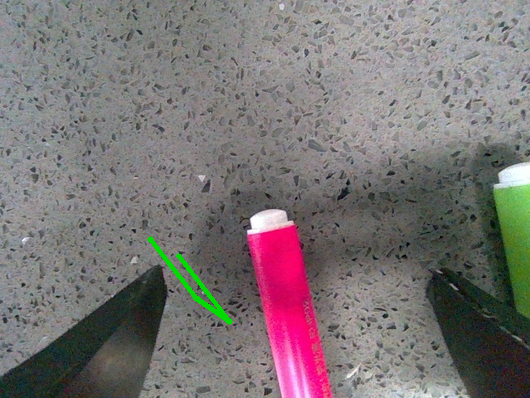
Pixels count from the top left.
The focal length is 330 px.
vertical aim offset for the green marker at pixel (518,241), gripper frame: 0.5 in up
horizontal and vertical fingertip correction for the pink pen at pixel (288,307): 0.0 in to the left; 0.4 in down
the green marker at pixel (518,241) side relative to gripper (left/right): right
